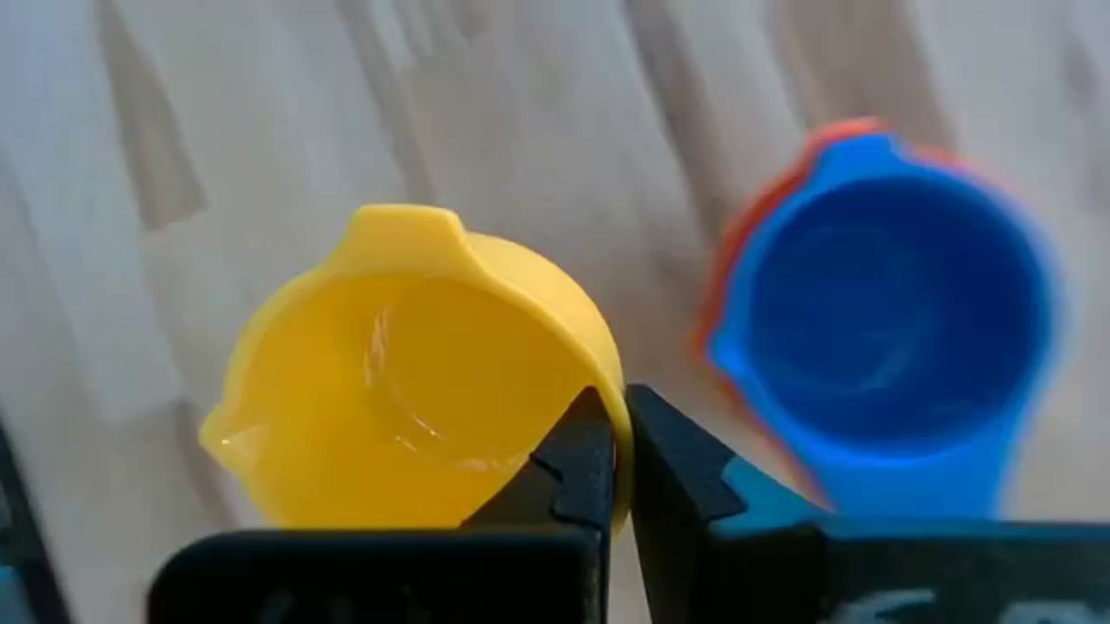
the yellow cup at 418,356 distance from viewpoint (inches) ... 5.0
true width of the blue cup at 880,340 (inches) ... 3.1
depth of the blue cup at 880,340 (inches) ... 6.9
